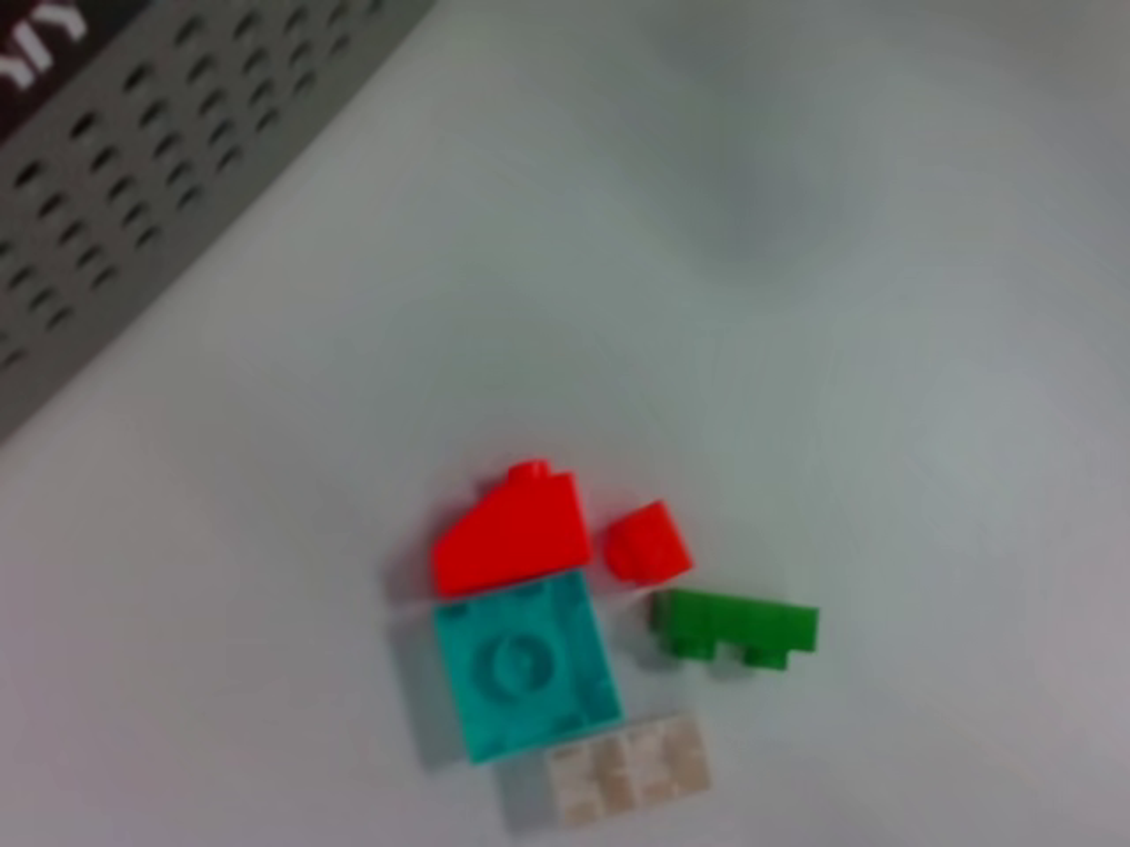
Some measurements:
[INFO] approx. length of the red sloped block near (527, 530) (cm): 3.0
[INFO] spatial distance the green block near (693, 622) to the red sloped block near (527, 530) (cm): 3.9
[INFO] the red sloped block near (527, 530) grasp width (cm): 1.9
[INFO] the teal square block near (523, 652) real width (cm): 3.1
